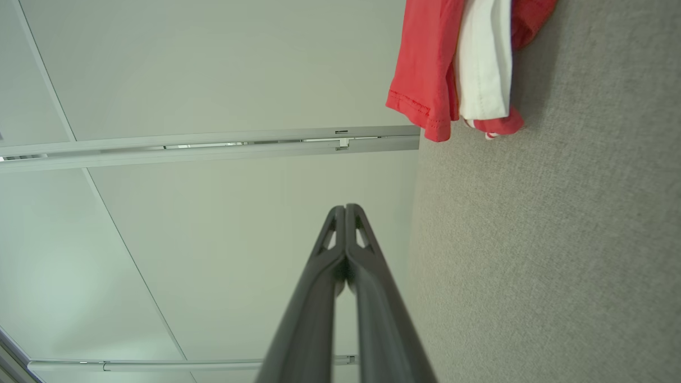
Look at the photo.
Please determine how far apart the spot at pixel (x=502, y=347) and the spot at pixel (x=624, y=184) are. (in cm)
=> 14.9 centimeters
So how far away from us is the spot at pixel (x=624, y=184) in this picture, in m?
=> 0.114 meters
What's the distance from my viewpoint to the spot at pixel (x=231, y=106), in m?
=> 0.502 meters
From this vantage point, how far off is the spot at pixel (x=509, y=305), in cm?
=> 19.2 centimeters
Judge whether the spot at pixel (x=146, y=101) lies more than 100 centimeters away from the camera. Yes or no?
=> No
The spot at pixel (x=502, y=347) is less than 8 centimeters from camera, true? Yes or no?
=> No
